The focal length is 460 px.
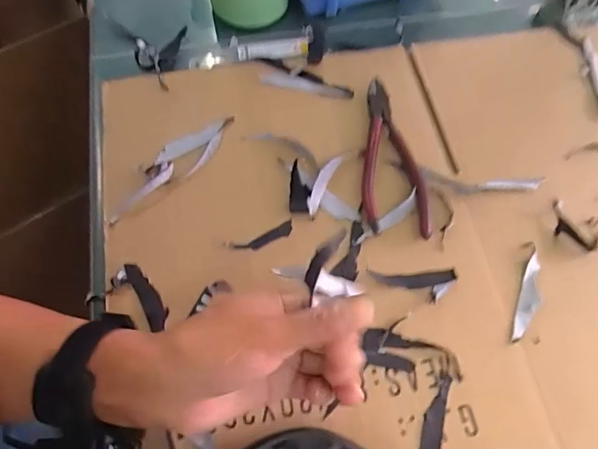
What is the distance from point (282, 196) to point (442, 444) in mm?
215

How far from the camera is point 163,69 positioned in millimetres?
439

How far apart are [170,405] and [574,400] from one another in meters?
0.273

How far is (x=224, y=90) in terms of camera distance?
435 millimetres

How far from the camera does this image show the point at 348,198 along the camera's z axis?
0.392 metres

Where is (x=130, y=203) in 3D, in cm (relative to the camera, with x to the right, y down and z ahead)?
(-13.5, -1.7, 36.9)

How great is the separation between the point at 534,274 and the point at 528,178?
89 millimetres

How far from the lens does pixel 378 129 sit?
40.3 cm

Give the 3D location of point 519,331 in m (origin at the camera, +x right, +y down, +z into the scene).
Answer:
(0.162, 0.079, 0.335)

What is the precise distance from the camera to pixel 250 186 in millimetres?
384

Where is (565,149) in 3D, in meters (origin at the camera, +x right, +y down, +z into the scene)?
(0.234, -0.066, 0.402)

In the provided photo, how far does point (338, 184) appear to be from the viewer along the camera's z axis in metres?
0.388

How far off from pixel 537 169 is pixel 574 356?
155mm

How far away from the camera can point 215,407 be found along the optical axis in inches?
9.36

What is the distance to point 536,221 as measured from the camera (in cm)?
37.6

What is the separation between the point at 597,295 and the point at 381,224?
17.1cm

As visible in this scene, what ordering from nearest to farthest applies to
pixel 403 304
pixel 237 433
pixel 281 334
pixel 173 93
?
1. pixel 281 334
2. pixel 237 433
3. pixel 403 304
4. pixel 173 93

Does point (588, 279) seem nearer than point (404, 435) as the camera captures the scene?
No

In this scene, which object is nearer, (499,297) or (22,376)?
(22,376)

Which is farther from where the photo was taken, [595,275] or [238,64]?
[238,64]

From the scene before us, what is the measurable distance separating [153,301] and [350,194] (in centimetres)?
18.1

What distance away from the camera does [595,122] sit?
1.384 feet

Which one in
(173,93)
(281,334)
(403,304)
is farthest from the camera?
(173,93)
